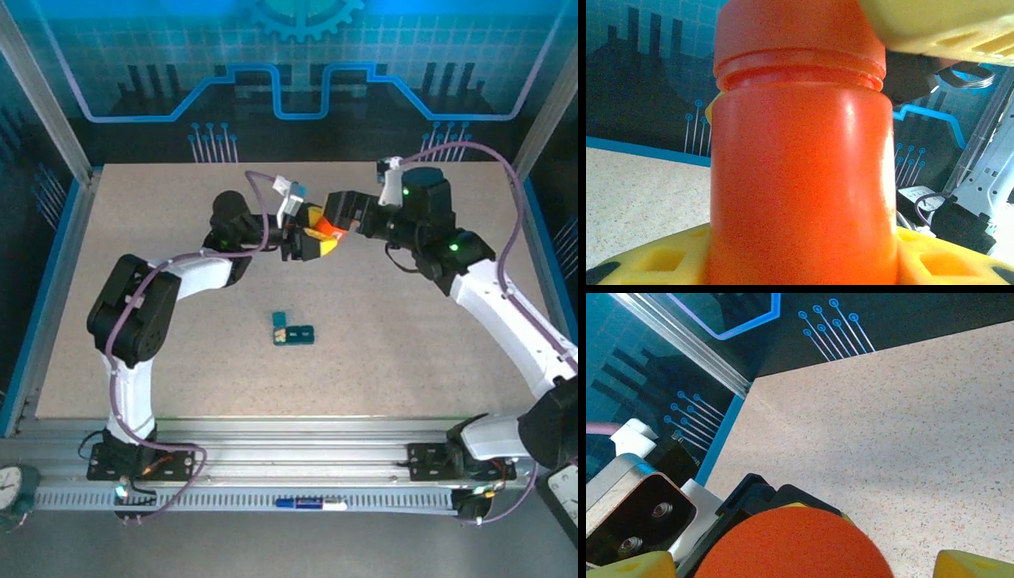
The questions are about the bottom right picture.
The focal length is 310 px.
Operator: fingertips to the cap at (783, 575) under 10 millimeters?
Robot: No
